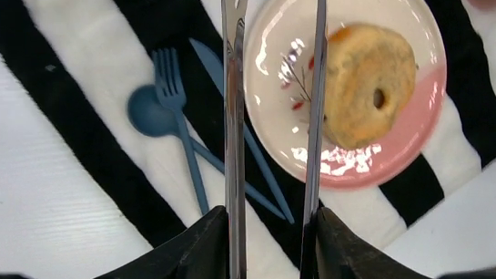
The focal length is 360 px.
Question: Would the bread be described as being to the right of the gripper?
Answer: yes

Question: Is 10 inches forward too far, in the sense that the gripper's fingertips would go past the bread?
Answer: yes

